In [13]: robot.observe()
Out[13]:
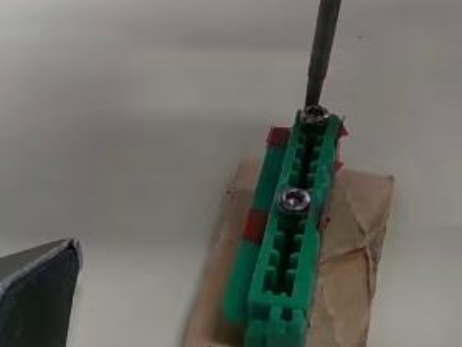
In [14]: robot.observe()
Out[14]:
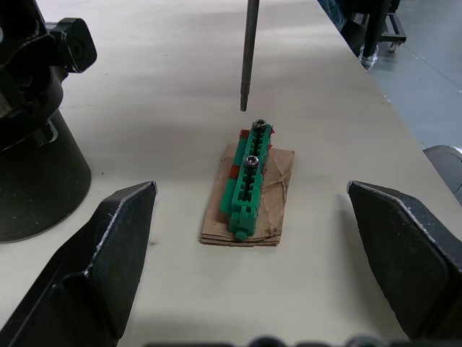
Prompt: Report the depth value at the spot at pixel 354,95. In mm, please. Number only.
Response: 156

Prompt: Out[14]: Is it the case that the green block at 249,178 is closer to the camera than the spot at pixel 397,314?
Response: no

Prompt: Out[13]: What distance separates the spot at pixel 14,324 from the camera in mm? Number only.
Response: 75

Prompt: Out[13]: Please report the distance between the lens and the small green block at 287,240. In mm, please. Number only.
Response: 98

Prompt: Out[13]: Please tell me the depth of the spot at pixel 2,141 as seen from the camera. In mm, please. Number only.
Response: 139

